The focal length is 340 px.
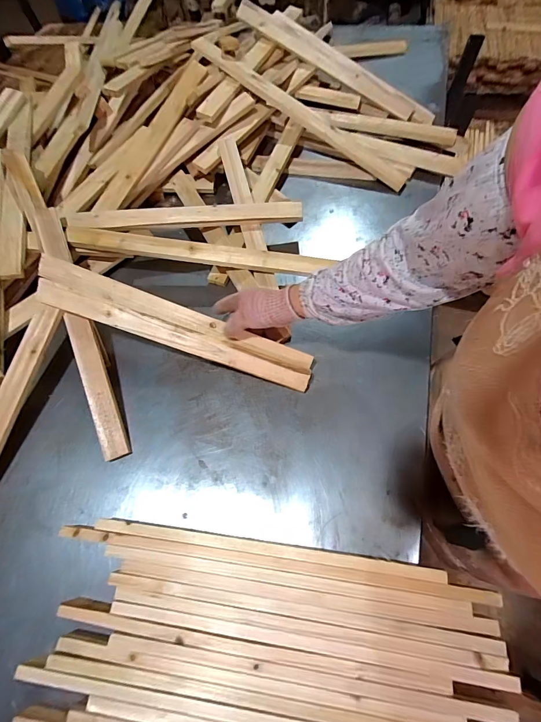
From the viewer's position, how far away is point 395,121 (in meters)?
0.80

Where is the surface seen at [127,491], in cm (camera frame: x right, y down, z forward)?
(-23.2, 21.1, 54.4)

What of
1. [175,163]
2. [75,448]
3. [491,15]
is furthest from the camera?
[491,15]

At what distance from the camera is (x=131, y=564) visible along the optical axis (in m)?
0.46

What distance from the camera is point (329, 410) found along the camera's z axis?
57.9 centimetres

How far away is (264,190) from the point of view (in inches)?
30.21

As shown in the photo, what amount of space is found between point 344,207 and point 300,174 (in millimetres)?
145

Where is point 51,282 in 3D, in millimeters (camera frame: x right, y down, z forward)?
(-378, -135, 578)

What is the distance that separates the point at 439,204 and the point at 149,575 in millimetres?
556

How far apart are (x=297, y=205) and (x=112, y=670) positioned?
2.579 feet

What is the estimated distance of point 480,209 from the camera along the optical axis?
244 mm

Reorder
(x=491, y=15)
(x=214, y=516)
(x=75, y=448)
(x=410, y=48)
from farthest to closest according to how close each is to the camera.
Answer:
(x=491, y=15) > (x=410, y=48) > (x=75, y=448) > (x=214, y=516)

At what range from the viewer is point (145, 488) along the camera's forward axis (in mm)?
544

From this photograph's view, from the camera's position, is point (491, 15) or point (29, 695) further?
point (491, 15)

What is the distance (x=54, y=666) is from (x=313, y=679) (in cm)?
32.0

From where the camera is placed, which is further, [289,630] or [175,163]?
[175,163]

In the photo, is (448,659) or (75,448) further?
(75,448)

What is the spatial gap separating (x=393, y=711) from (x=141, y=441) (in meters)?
0.49

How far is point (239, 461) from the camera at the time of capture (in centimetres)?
55.0

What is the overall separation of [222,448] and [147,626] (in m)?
0.25

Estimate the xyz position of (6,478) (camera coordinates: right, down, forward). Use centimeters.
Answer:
(-43.2, 19.2, 55.0)

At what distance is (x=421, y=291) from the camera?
369mm

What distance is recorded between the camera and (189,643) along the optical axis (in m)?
0.42
